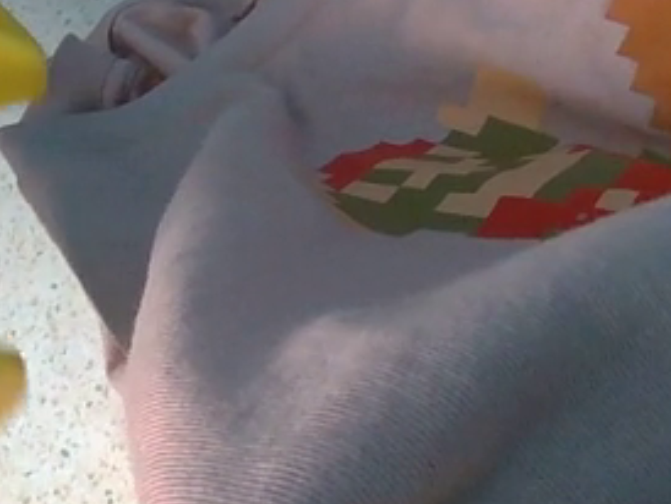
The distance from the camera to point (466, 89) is 26.7 cm.
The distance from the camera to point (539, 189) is 20.7 cm.
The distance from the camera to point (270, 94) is 28.7 cm.
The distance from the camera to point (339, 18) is 29.6 cm.
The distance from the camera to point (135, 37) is 32.4 cm.
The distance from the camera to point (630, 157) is 22.4 cm.
